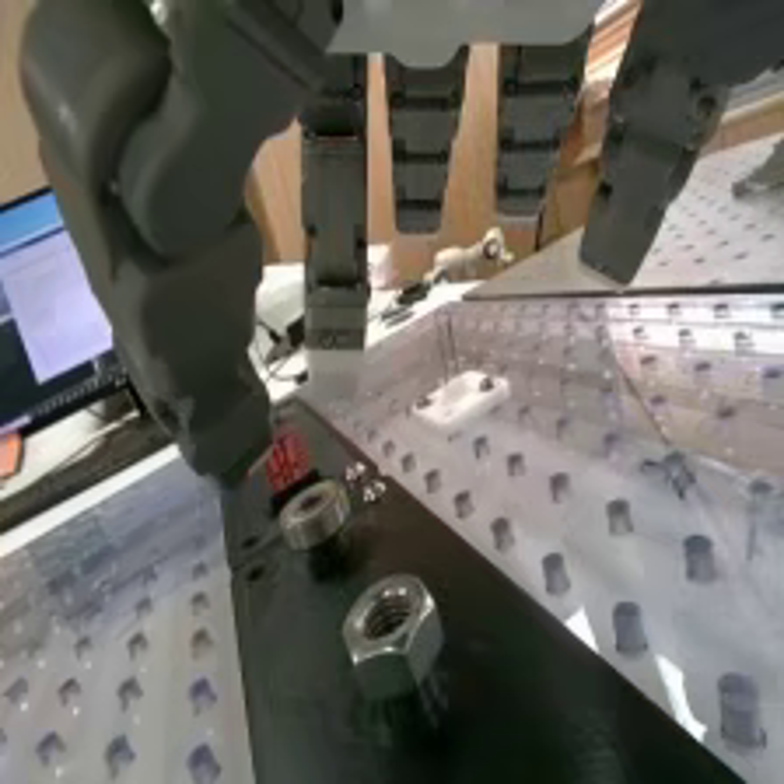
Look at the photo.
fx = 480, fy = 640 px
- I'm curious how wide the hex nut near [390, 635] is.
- 1.9 centimeters
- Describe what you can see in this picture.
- A dark robotic hand reaches over a black strip with a hex nut, a round metal ring and a small red item on it, between clear studded plastic surfaces, with a screen at the left.
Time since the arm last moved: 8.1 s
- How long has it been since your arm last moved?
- 8.1 s
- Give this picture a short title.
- Robot hand above metal parts
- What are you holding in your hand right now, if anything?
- I don't appear to be holding anything.
